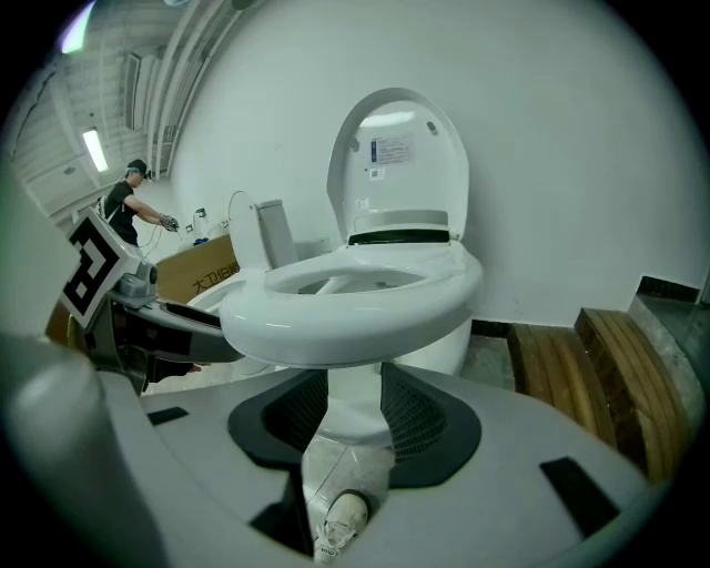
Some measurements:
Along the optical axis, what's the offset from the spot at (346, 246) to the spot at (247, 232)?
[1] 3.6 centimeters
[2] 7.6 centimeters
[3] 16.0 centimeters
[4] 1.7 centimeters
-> [3]
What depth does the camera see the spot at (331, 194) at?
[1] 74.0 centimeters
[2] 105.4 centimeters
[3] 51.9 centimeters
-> [3]
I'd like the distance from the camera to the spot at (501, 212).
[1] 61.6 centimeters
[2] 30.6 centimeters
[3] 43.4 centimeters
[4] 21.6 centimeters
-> [3]
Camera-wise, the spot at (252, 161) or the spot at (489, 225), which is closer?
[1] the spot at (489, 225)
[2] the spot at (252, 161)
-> [1]
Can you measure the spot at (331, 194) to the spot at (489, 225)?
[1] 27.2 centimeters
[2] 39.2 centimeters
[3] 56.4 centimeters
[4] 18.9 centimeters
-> [3]
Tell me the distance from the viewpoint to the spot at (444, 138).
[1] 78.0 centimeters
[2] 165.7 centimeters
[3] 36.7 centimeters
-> [3]
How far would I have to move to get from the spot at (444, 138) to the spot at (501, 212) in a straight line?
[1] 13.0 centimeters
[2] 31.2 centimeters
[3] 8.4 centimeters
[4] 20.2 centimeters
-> [2]
